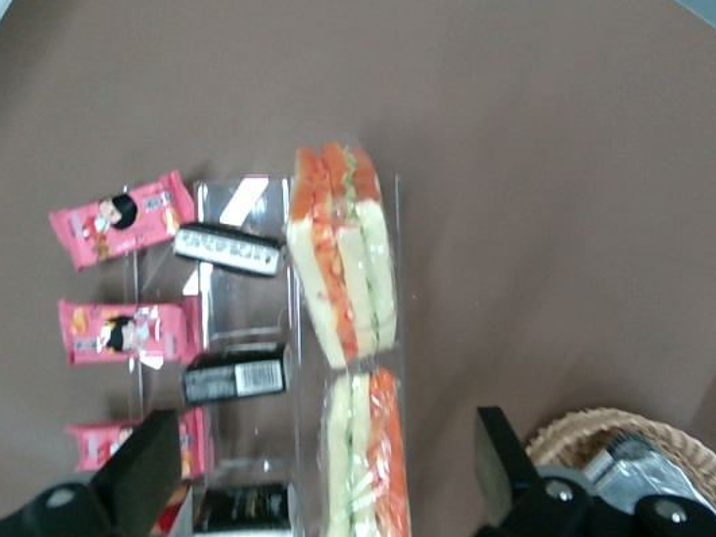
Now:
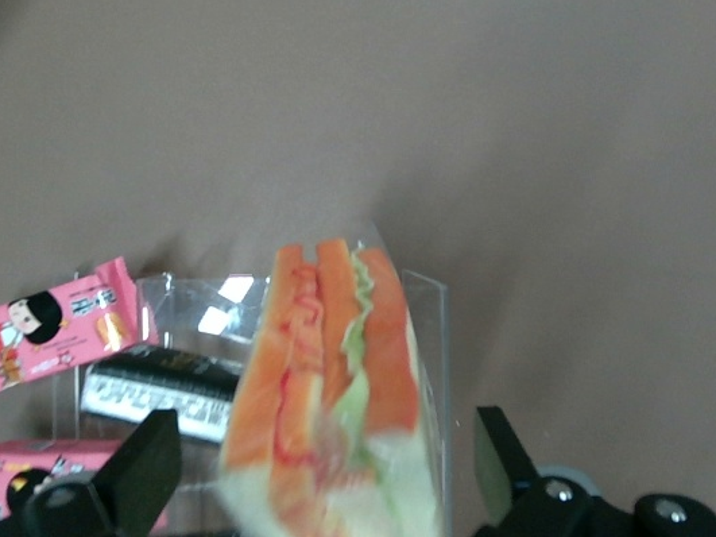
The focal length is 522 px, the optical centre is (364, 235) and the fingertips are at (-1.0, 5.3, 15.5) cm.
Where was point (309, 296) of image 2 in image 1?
[320, 168]
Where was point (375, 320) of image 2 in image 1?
[358, 173]
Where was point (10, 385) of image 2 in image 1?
[101, 258]
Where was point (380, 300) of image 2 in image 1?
[361, 166]
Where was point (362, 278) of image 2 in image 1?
[349, 159]
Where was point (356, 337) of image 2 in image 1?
[348, 178]
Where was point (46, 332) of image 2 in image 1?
[126, 222]
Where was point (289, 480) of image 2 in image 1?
[319, 229]
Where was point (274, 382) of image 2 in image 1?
[310, 195]
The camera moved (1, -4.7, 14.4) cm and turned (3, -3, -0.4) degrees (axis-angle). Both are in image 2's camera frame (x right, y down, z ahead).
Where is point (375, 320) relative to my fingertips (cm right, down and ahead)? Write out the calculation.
Same point in image 1: (358, 173)
Lens distortion: small
Without the rotation = (358, 173) rotated by (-3, 3, 0.4) degrees = (386, 201)
Parallax in y = 201 - 320 = -119 px
Pixels from centre = 201 - 235 = -34 px
Depth = (focal length * move down - pixels from centre * move ahead) / parallax = (522 * (-4.7) - (-34) * 14.4) / (-119) = (-2453.4 - (-489.6)) / (-119) = -1963.8 / (-119) = 16.5 cm
Right of the camera = (x - centre x) * depth / focal length = (375 - 364) * 16.5 / 522 = 0.3 cm
Down from the camera = (y - centre y) * depth / focal length = (320 - 235) * 16.5 / 522 = 2.7 cm
Offset = (right, down, depth) - fingertips = (0.3, 2.7, 16.5) - (-1.0, 5.3, 15.5) = (1.3, -2.6, 1.0) cm
Between the fingers? no
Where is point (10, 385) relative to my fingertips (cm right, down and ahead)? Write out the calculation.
Same point in image 1: (101, 258)
Lens distortion: small
Without the rotation = (101, 258) rotated by (-3, 3, 0.4) degrees = (133, 283)
Parallax in x = 133 - 10 = 123 px
Pixels from centre = 133 - 364 = -231 px
Depth = (focal length * move right - pixels from centre * move ahead) / parallax = (522 * 1 - (-231) * 14.4) / 123 = (522 - (-3326.4)) / 123 = 3848.4 / 123 = 31.3 cm
Right of the camera ≈ -21.6 cm
Down from the camera ≈ 9.1 cm
Offset = (right, down, depth) - fingertips = (-21.6, 9.1, 31.3) - (-1.0, 5.3, 15.5) = (-20.6, 3.8, 15.8) cm
Between the fingers? no
